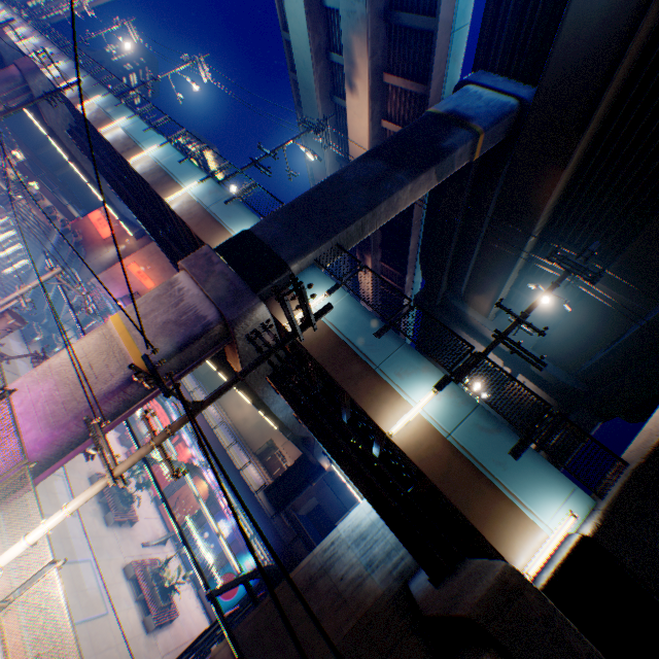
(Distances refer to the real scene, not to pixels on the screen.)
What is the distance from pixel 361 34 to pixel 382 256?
18.6 meters

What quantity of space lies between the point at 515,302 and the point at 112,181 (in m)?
31.4

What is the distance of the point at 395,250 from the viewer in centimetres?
3141

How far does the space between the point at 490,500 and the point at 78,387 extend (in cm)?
1253

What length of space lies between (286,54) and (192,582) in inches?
1648

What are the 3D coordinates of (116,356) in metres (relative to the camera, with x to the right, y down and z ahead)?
(-7.11, 0.91, 11.02)

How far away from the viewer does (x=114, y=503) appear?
23031 millimetres

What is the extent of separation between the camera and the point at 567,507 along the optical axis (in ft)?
25.9

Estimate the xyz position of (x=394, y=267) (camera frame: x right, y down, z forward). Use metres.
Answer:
(6.63, -6.32, 33.41)

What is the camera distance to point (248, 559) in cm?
2577

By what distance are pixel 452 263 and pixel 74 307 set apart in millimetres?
28193

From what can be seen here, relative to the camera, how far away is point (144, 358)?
234 inches

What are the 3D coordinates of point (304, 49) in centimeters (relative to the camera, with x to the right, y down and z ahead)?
(-168, -1867, 2200)

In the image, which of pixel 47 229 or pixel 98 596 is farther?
pixel 47 229

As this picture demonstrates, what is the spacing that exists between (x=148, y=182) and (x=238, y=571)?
67.7ft

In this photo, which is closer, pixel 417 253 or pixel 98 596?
pixel 98 596

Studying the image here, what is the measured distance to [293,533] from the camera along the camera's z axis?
116 feet

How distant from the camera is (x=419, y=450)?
8.98 m

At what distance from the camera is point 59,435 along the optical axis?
9.98 m

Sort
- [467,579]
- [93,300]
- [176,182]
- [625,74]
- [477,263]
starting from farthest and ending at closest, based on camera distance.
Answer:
[93,300] > [477,263] > [176,182] > [625,74] > [467,579]

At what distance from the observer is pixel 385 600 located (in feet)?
46.9

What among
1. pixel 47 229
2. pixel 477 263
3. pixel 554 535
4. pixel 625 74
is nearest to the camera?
pixel 554 535

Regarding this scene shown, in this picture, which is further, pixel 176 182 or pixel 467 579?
pixel 176 182
